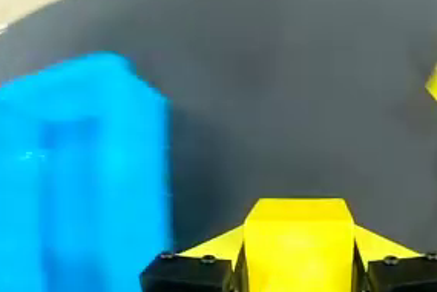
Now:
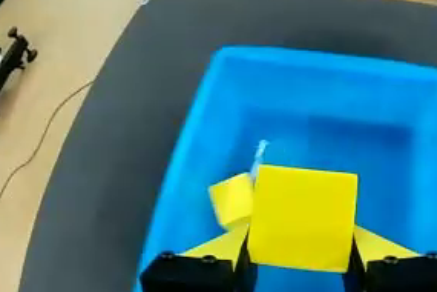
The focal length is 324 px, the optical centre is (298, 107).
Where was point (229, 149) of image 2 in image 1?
[32, 166]
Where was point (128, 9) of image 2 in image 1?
hidden
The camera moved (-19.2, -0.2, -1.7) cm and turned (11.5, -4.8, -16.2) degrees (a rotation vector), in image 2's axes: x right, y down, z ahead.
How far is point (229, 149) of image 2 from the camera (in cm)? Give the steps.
Same point in image 1: (32, 166)
Lens distortion: too large to triangulate
Estimated depth ≈ 25.9 cm
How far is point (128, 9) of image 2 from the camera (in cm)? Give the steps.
Same point in image 1: hidden, so can't triangulate
Estimated depth ≈ 159.5 cm
